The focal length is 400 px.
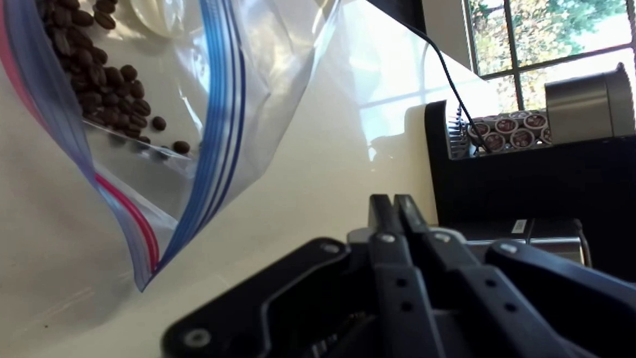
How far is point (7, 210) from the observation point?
6.73 inches

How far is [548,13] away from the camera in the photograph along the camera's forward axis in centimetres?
378.7

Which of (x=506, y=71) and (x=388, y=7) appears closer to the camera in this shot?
(x=388, y=7)

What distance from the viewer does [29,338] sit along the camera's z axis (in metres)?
0.17

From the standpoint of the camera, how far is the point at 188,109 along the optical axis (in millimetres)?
261

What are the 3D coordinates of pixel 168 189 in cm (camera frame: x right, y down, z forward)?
(-9.0, 0.6, 24.1)

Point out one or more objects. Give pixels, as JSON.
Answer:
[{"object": "spoon", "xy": [359, 235]}, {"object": "bag", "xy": [220, 102]}, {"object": "partly washed-out window", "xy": [548, 24]}]

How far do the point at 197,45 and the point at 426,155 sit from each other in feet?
1.85

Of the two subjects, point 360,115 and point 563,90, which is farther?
point 563,90

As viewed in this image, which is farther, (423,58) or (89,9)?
(423,58)

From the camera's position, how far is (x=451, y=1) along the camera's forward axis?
4016 mm

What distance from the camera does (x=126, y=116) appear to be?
0.721 feet

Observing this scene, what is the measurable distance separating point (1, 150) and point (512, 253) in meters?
0.20

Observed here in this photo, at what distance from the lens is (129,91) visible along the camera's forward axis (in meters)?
0.22

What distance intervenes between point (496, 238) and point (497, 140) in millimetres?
586

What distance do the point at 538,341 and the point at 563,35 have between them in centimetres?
450.9

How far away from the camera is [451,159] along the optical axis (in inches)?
29.59

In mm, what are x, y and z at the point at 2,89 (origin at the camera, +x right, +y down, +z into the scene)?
(-137, -39, 174)
